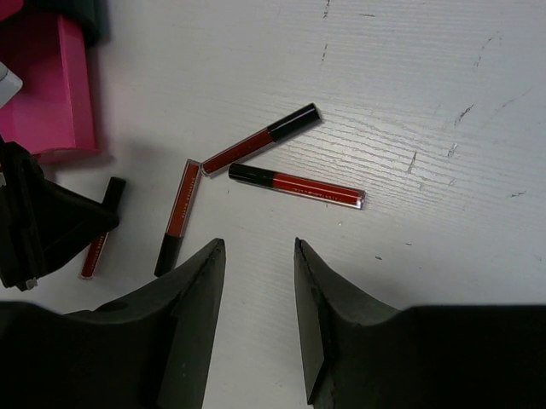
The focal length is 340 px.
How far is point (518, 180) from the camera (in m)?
0.202
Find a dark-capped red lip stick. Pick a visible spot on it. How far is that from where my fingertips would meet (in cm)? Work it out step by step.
Where the fingertips would meet: pixel (259, 246), depth ≈ 14.9 cm
Dark-capped red lip stick: pixel (305, 117), depth ≈ 24.0 cm
Ahead = object depth − fingertip depth = 24.0 − 14.9 = 9.1 cm
Right of the fingertips ≈ 3.0 cm
Down from the fingertips ≈ -8.3 cm
Straight-line distance = √(ahead² + right² + down²) = √(9.1² + 3.0² + (-8.3)²) = 12.7 cm
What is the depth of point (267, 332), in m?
0.258
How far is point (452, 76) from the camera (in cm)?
21.5
